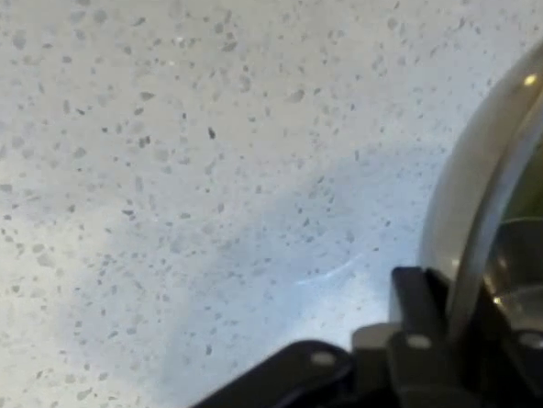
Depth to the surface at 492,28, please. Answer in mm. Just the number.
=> 289
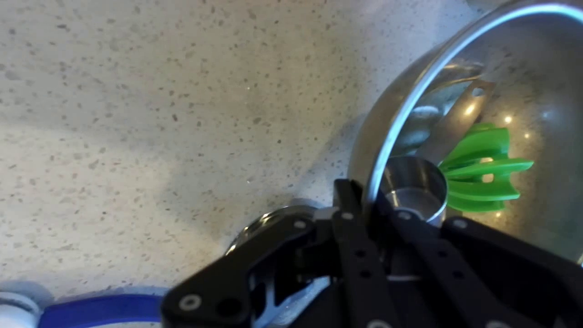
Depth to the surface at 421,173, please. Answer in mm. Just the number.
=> 176
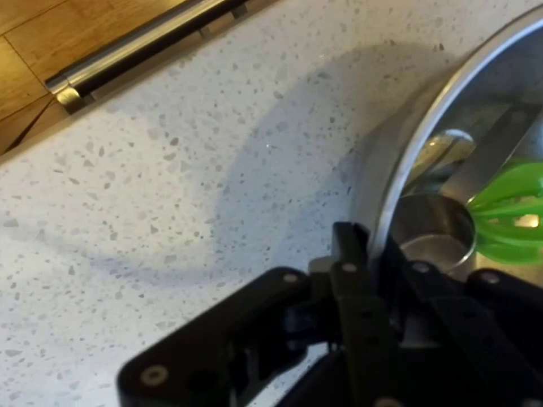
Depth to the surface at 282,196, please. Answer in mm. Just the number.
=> 202
